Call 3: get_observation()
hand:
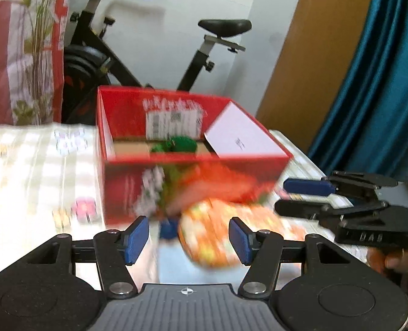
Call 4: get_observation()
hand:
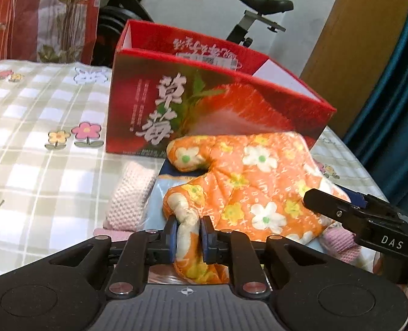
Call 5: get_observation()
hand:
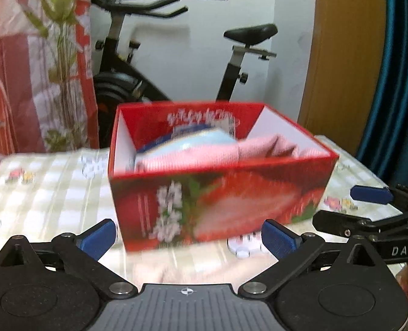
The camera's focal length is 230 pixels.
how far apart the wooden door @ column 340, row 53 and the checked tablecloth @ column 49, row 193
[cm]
92.6cm.
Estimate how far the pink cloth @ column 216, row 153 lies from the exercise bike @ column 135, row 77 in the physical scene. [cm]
88.7cm.
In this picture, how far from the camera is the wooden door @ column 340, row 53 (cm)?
61.6cm.
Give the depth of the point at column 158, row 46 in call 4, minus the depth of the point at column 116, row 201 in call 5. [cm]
15.7cm.
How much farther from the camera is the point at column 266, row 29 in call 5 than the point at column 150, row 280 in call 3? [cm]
56.1cm.
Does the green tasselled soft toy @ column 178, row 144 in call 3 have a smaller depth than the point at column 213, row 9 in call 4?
Yep.
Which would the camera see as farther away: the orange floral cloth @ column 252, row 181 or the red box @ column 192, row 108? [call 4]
The red box.
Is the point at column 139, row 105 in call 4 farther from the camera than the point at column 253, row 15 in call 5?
Nope.
